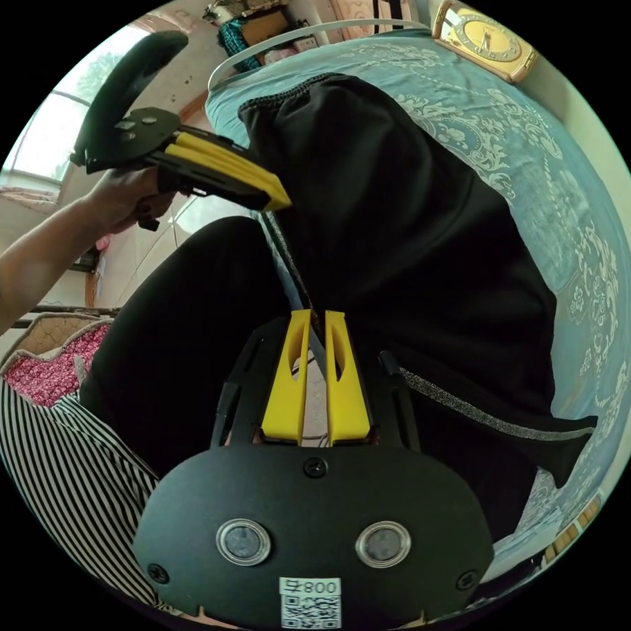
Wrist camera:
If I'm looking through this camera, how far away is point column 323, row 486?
40mm
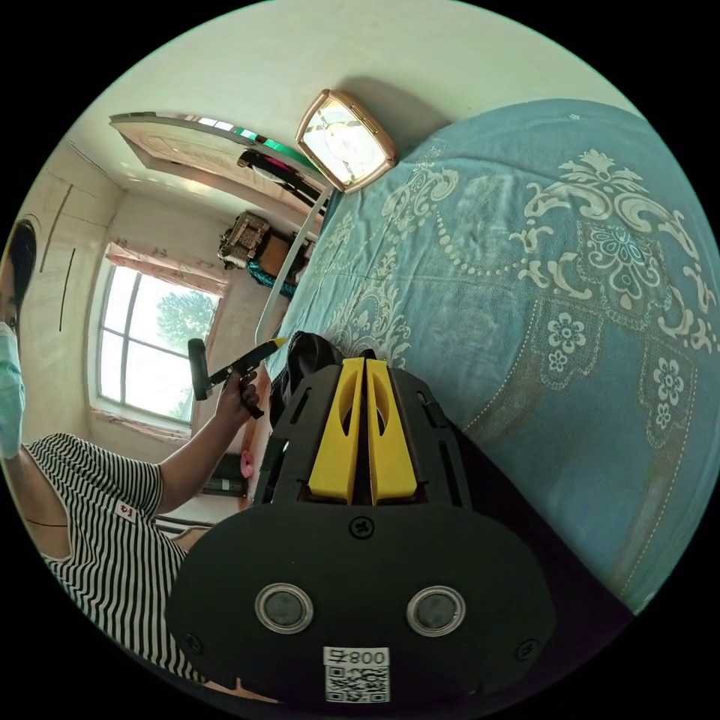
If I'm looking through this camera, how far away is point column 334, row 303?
652mm
